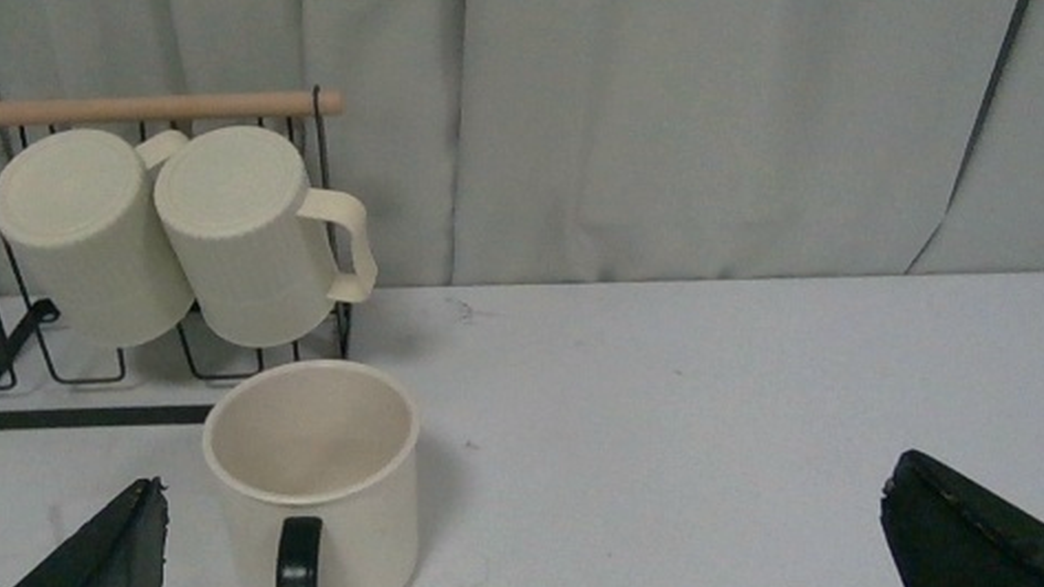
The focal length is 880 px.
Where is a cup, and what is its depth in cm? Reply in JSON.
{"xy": [307, 446], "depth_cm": 44.8}
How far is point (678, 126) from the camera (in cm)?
55.6
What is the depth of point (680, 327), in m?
0.59
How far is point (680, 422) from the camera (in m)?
0.51
